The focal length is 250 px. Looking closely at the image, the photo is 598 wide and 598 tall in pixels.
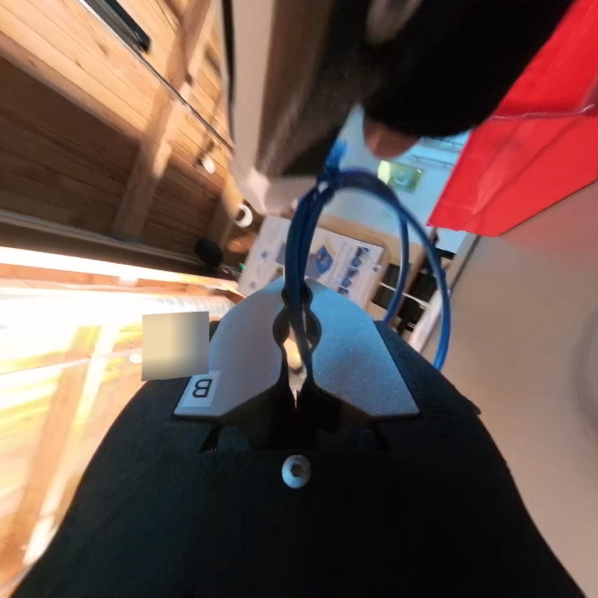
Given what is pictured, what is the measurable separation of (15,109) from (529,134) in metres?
2.761

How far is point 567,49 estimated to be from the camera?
11.22 inches

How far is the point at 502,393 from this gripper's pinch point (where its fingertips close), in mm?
182

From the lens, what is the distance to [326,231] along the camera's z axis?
68.9cm

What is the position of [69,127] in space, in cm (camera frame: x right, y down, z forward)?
(-175.4, -131.0, 192.1)

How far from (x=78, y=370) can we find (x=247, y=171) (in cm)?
338.8

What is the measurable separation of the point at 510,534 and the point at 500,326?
255mm

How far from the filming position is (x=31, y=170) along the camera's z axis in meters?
1.836

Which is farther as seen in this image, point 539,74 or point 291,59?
point 539,74

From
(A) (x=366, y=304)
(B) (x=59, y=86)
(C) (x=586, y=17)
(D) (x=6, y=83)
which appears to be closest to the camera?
(C) (x=586, y=17)

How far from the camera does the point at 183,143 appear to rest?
2.757 m

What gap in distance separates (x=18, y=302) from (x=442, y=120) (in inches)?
86.49

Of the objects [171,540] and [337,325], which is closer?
[171,540]

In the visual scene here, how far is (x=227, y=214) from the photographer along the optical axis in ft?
11.405

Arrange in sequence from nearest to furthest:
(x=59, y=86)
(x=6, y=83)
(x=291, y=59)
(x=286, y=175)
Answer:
(x=291, y=59) → (x=286, y=175) → (x=6, y=83) → (x=59, y=86)

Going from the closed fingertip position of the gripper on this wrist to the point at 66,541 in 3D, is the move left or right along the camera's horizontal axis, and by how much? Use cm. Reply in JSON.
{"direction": "left", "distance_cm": 4.0}

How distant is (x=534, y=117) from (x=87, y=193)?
2.951 metres

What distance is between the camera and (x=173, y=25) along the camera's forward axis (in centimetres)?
223.0

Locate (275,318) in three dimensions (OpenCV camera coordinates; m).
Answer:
(-0.009, 0.007, 0.097)

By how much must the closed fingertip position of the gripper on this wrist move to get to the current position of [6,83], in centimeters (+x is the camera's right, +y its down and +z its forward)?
(-184.5, -135.1, 143.9)

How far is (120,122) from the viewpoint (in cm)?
218.8

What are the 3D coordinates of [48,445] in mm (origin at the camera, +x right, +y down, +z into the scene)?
(-2644, 1548, 2644)

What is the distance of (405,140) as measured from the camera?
61mm

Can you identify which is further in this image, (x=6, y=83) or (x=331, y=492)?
(x=6, y=83)

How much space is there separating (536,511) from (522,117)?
0.224 m

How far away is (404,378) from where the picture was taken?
73 millimetres

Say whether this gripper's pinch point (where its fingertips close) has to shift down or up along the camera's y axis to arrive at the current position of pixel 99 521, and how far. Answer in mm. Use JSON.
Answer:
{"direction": "down", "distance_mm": 49}
